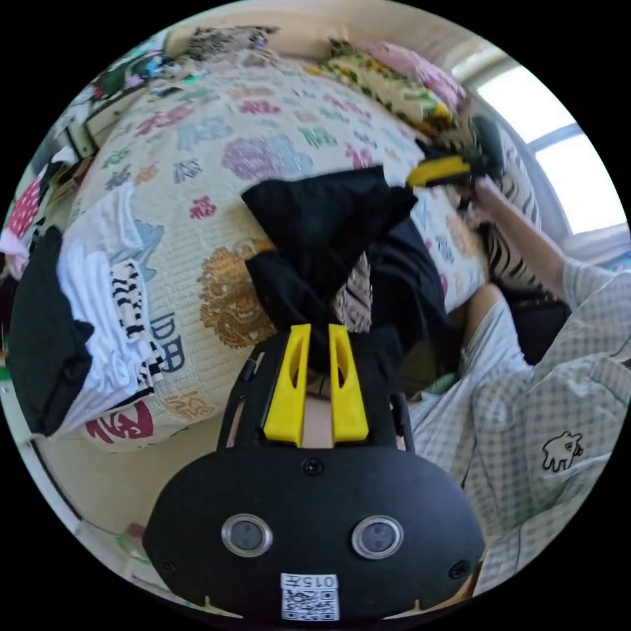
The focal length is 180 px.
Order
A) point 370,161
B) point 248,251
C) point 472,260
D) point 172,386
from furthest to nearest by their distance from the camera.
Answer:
1. point 472,260
2. point 370,161
3. point 248,251
4. point 172,386

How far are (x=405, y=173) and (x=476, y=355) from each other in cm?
71.2

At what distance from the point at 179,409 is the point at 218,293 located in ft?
0.743

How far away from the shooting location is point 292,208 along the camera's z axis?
1.036ft

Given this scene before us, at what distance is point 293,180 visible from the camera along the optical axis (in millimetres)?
368

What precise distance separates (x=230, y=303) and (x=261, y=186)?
24.0 centimetres

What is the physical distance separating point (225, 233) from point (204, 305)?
148 millimetres

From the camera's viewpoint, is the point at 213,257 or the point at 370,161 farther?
the point at 370,161

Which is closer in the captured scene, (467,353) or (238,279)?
(238,279)

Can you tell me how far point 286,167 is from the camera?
0.367m

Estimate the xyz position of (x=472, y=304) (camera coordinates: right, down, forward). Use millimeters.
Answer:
(681, -75, 644)

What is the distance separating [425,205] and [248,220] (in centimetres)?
63.6

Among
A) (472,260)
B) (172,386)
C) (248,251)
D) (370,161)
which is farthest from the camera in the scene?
(472,260)

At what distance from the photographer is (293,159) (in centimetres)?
37.6

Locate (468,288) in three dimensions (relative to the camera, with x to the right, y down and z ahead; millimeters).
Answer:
(629, -137, 617)

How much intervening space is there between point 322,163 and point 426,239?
0.404m

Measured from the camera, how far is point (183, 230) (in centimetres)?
28.5

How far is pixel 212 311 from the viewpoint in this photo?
0.295 m

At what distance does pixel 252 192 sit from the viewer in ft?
0.992

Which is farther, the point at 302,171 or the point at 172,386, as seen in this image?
the point at 302,171

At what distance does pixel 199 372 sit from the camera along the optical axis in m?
0.266

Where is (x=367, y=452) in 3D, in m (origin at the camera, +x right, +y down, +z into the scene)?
(0.016, 0.042, 0.049)

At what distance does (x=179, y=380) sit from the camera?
251mm
